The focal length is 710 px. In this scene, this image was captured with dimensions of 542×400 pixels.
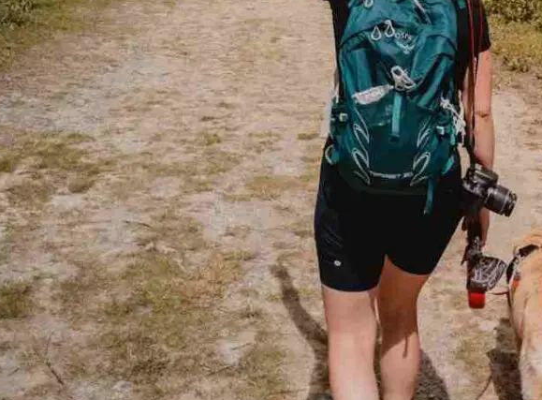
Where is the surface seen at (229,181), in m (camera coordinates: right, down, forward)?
(-0.35, -0.17, 6.19)

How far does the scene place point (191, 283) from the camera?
4.67 metres

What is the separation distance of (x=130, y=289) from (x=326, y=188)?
8.18 feet

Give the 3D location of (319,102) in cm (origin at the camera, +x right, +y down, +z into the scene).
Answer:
(57, -114, 826)

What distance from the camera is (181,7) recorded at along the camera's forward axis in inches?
533

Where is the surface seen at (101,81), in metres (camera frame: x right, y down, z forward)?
(-2.11, -1.49, 8.95)

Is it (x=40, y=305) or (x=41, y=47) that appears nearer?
(x=40, y=305)

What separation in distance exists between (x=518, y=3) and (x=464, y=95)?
432 inches

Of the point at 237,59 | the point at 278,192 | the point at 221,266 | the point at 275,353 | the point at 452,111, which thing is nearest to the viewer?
the point at 452,111

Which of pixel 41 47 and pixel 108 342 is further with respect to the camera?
pixel 41 47

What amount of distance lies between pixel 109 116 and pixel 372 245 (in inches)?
227

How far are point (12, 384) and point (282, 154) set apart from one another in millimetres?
3637

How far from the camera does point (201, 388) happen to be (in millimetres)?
3737

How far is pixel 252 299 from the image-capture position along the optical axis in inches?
179

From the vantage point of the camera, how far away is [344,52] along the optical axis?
85.4 inches

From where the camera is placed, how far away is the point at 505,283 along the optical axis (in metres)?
4.52

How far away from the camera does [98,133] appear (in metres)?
7.19

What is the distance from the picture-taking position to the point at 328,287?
2.52 m

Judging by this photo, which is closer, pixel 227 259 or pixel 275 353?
pixel 275 353

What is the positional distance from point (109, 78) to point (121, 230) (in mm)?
4260

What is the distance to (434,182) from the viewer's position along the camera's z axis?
7.39ft

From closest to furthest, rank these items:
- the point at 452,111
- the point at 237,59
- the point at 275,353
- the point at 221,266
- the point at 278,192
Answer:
the point at 452,111
the point at 275,353
the point at 221,266
the point at 278,192
the point at 237,59

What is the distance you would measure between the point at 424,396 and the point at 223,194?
2.77 meters
